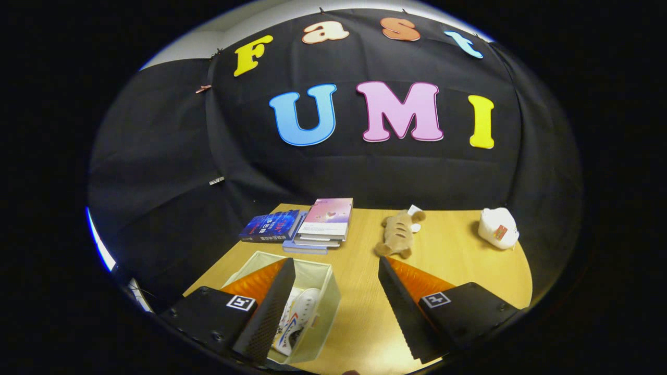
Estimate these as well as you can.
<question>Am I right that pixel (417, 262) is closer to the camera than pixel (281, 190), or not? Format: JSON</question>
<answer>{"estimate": true}</answer>
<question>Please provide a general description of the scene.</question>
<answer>A fisheye view shows a light wooden table in front of a black cloth backdrop decorated with colourful letters that spell "Fast UMI". On the table are several books, a brown plush toy, a white object and an open pale bin with items inside. Two black and orange gripper fingers extend into the foreground.</answer>
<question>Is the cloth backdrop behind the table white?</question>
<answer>No, it is black.</answer>
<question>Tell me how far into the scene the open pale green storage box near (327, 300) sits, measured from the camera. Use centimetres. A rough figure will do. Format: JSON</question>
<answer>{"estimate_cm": 26}</answer>
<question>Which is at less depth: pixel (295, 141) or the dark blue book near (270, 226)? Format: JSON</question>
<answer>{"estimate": "dark blue book near (270, 226)"}</answer>
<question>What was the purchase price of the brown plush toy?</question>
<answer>The price of the plush toy cannot be determined from the photo.</answer>
